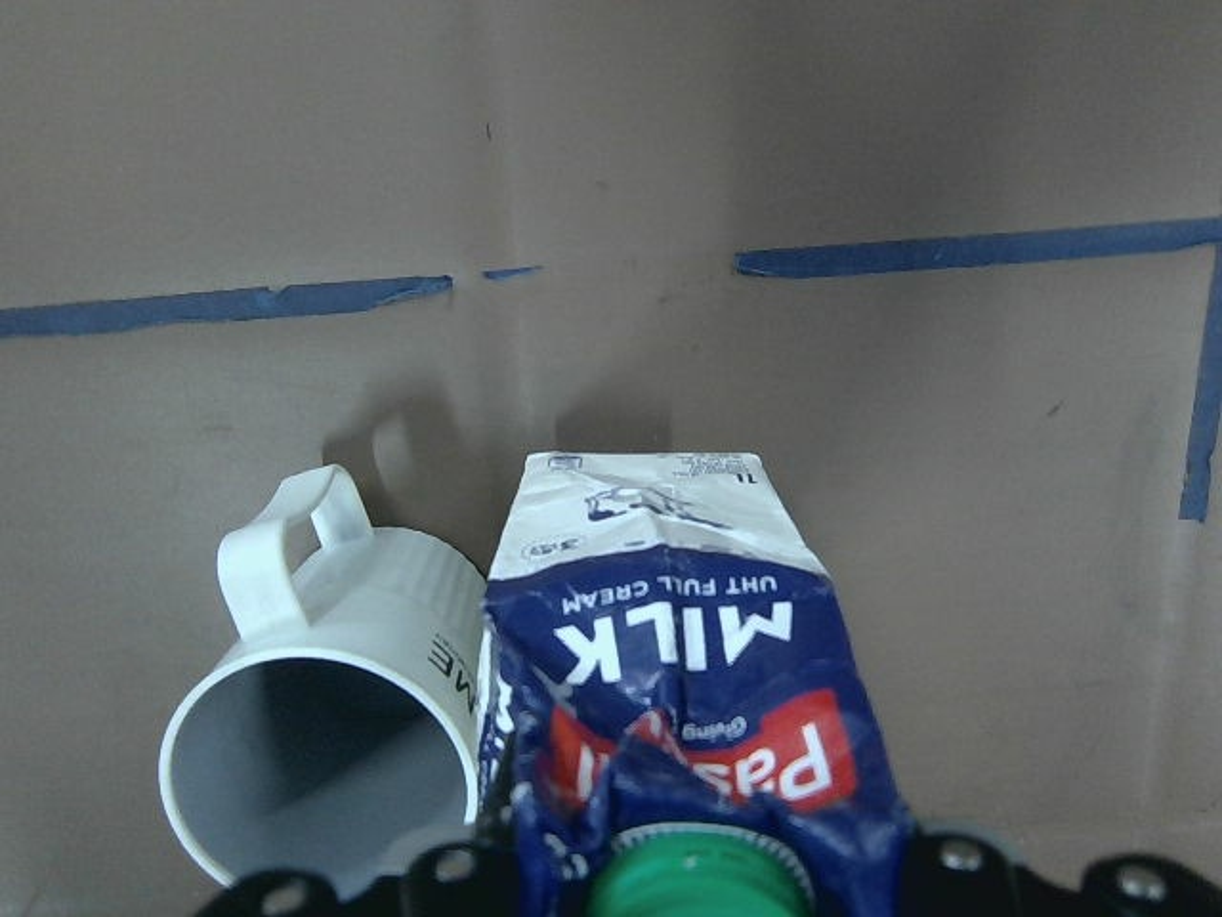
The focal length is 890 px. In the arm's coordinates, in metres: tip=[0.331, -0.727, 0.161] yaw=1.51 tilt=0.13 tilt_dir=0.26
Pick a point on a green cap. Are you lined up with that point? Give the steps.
Green cap: at (692, 885)
Spot straight below the gripper: (633, 526)
Offset right in the image: about -0.003 m
Offset up in the image: about 0.012 m, ignoring height (the point only appears below the landing spot because of the viewpoint)
Image right, in the arm's axes = (cos(yaw), sin(yaw)) = (cos(1.51), sin(1.51)) = (0.061, 0.998)
Image up, in the arm's axes = (-sin(yaw), cos(yaw)) = (-0.998, 0.061)
Move = offset right * image right + offset up * image up = -0.003 * (0.061, 0.998) + 0.012 * (-0.998, 0.061) = (-0.012, -0.002) m
Target = tip + move = (0.331, -0.727) + (-0.012, -0.002) = (0.319, -0.729) m
Distance to move = sqrt((-0.012)^2 + (-0.002)^2) = 0.012 m
Lined up (within 0.02 m)? 0.012 < 0.02, so yes
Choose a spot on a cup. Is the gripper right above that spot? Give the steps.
Cup: at (333, 734)
Spot straight below the gripper: (633, 526)
Offset right in the image: about -0.104 m
Offset up in the image: about -0.063 m
Image right, in the arm's axes = (cos(yaw), sin(yaw)) = (cos(1.51), sin(1.51)) = (0.061, 0.998)
Image up, in the arm's axes = (-sin(yaw), cos(yaw)) = (-0.998, 0.061)
Move = offset right * image right + offset up * image up = -0.104 * (0.061, 0.998) + (-0.063) * (-0.998, 0.061) = (0.057, -0.108) m
Target = tip + move = (0.331, -0.727) + (0.057, -0.108) = (0.388, -0.835) m
Distance to move = sqrt(0.057^2 + (-0.108)^2) = 0.122 m
Lined up (within 0.02 m)? 0.122 >= 0.02, so no
